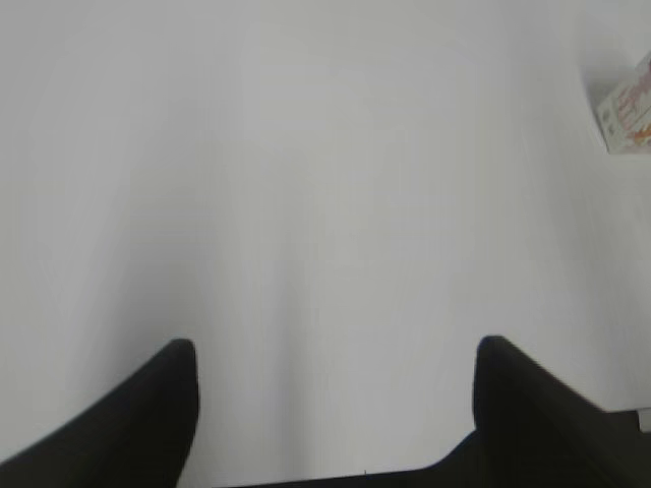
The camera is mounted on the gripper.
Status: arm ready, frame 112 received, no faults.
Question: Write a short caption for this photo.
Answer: Gripper fingers over a nearly empty white surface

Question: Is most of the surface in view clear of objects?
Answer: Yes, mostly clear.

Question: Roughly how far is pixel <488, 196> from the point at <631, 111> in the actual scene? Use a full sentence.
Answer: A straight line from pixel <488, 196> to the point at <631, 111> would be 13.6 centimeters long.

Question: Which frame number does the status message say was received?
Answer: The status message says frame 112 was received.

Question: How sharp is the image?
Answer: The image looks soft and a little blurry, with few crisp details.

